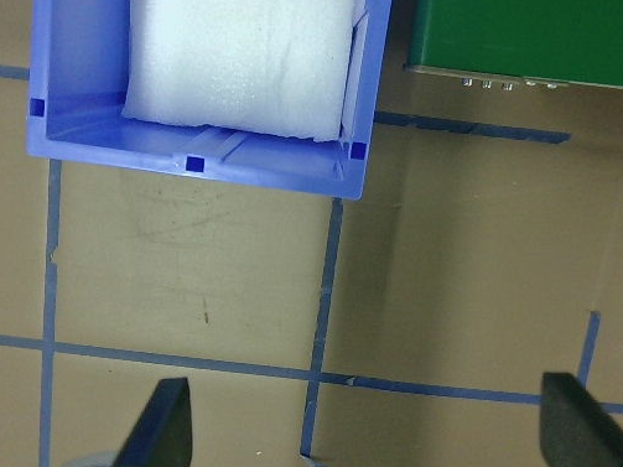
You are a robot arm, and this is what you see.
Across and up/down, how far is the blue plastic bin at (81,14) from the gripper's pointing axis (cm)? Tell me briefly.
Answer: Move 15.9 centimeters to the left and 14.2 centimeters up.
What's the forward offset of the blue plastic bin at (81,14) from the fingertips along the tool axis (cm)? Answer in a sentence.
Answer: The remaining forward travel before the fingers are even with the blue plastic bin at (81,14) is 21.2 centimeters.
